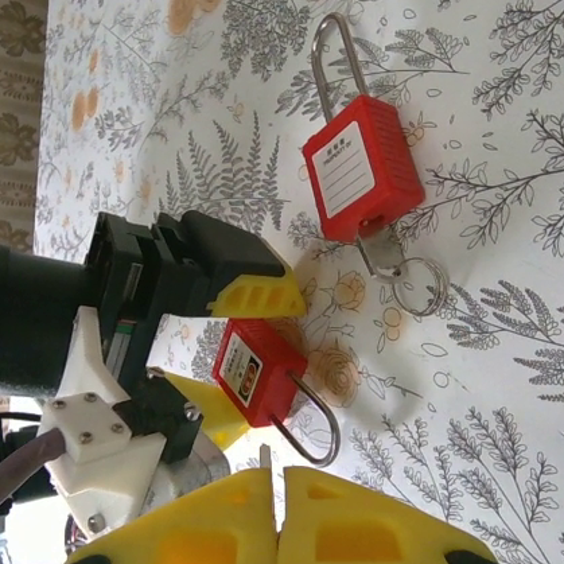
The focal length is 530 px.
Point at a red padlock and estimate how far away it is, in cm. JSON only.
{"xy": [366, 186], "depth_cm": 19.7}
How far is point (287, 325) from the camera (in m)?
0.266
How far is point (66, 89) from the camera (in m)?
0.560
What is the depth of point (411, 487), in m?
0.204
